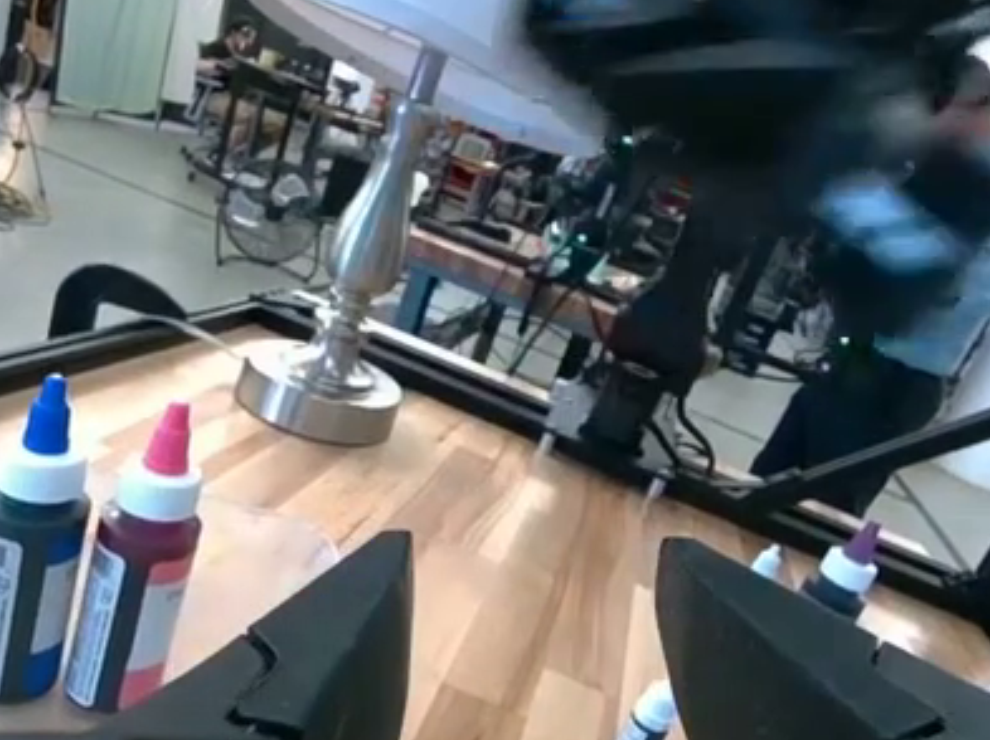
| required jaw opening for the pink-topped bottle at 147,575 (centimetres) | 3.3 |
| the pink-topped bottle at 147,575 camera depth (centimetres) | 27.8 |
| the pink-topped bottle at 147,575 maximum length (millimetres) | 116 |
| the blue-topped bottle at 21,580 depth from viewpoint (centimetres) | 26.4 |
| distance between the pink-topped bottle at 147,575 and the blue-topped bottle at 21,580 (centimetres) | 3.8 |
